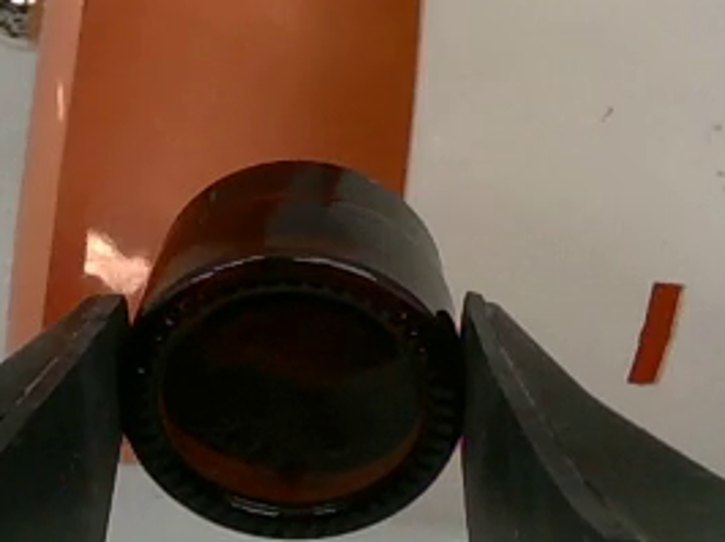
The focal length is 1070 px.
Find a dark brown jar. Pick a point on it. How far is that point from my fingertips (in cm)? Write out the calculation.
Where the fingertips would meet: pixel (296, 325), depth ≈ 14.9 cm
Dark brown jar: pixel (295, 360), depth ≈ 14.2 cm
Forward = object depth − fingertip depth = 14.2 − 14.9 = -0.7 cm
Right of the fingertips ≈ 0.0 cm
Down from the fingertips ≈ 0.4 cm
Distance = √(forward² + right² + down²) = √((-0.7)² + 0.0² + 0.4²) = 0.8 cm
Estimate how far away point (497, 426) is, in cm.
10.7
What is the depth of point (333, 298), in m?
0.135
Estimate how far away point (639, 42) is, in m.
0.205
